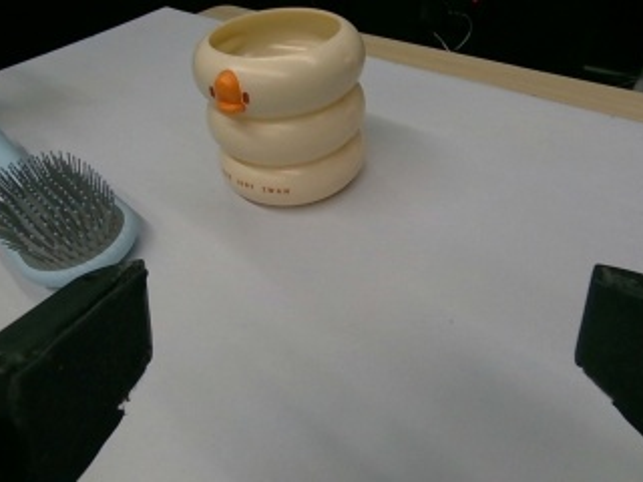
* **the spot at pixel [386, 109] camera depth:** 37.8 centimeters
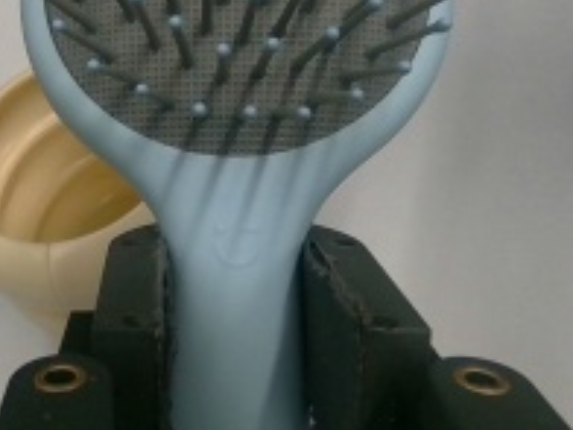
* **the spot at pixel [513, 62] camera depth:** 33.4 centimeters
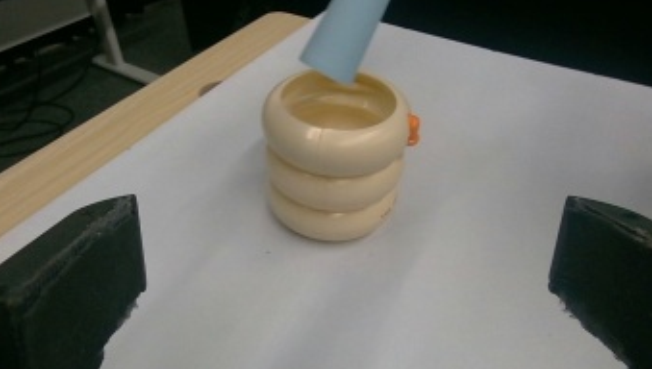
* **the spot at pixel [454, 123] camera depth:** 44.5 centimeters
